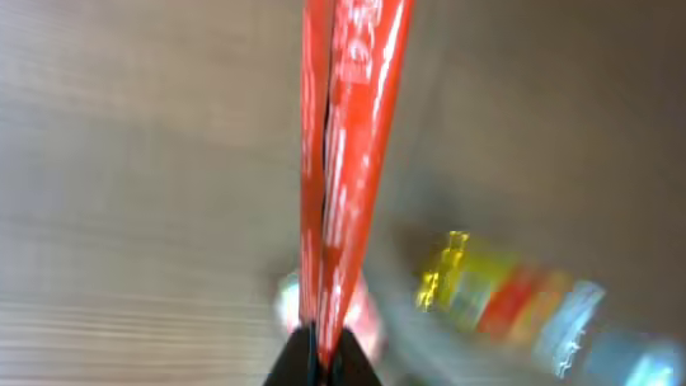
Operator: Tell me how far into the scene the red packet seen at (x=353, y=118) sits, measured from the camera. Give it in cm.
Robot: Around 6.8 centimetres
Operator: Work out how far the bottle seen at (x=518, y=312) is from the camera's viewpoint. Give it in cm.
Robot: Around 26.8 centimetres
Operator: Determine the additional camera distance of the spot at (x=461, y=75) over the spot at (x=322, y=333). Give it in cm.
Robot: Around 24.9 centimetres
